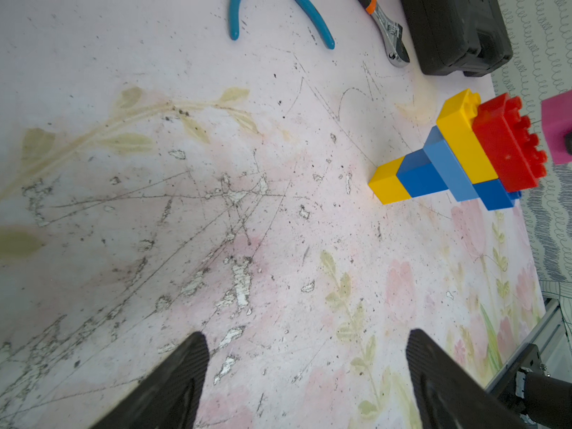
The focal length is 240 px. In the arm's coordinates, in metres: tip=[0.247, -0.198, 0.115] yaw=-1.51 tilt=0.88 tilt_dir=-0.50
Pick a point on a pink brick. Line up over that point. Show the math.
Pink brick: pixel (567, 126)
Going straight down, the gripper lands at: (234, 311)
Offset right in the picture ≈ 0.149 m
Offset up in the picture ≈ 0.107 m
Picture right, in the arm's axes = (cos(yaw), sin(yaw)) = (cos(-1.51), sin(-1.51)) = (0.061, -0.998)
Picture up, in the arm's axes = (-sin(yaw), cos(yaw)) = (0.998, 0.061)
Move = offset right × picture right + offset up × picture up = 0.149 × (0.061, -0.998) + 0.107 × (0.998, 0.061) = (0.116, -0.142) m
Target = tip + move = (0.247, -0.198) + (0.116, -0.142) = (0.363, -0.340) m
Length of the move = √(0.116² + (-0.142)²) = 0.183 m
Lined up already (within 0.02 m)? 0.183 ≥ 0.02, so no
